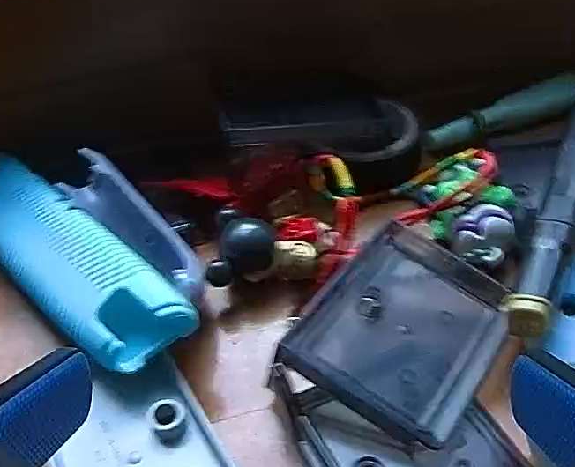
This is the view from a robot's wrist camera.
what is distance of the surface at <174, 230> to the camera
I need it in cm.
23.5 centimeters
What's the distance to the surface at <196, 97> from the camera position in cm?
27.6 centimeters
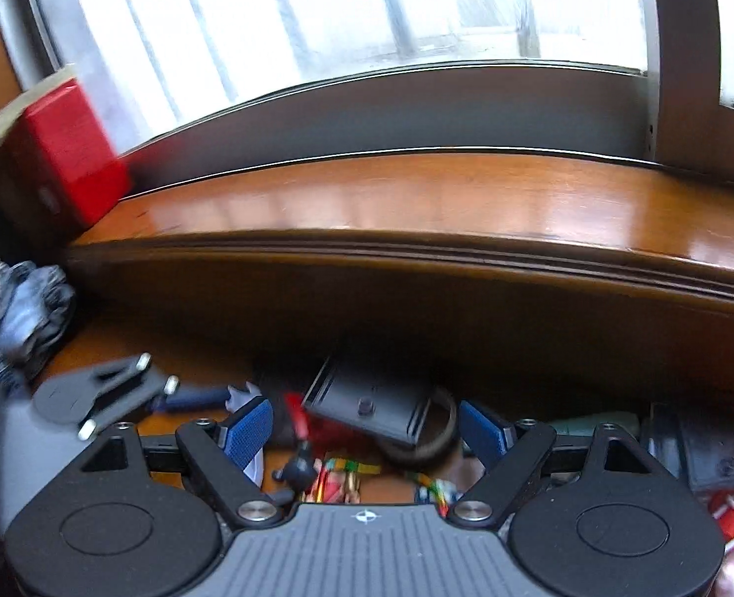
what is distance of the surface at <309, 342> to the camera
I need it in cm.
23.6 centimeters
What's the distance to the surface at <430, 282> from the camera position in cm?
16.2 centimeters
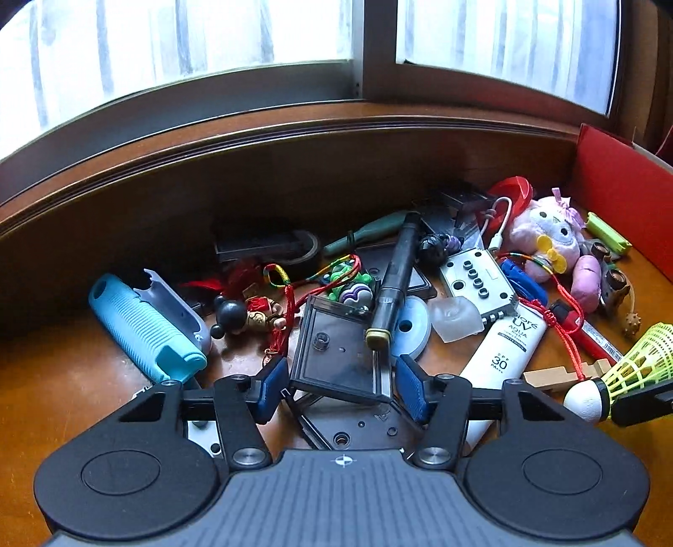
what is distance of the surface at <576, 384> to the camera
I need it in cm.
14.1 centimeters
What's the distance to the surface at <556, 106> from the camera position in cm?
42.0 centimeters
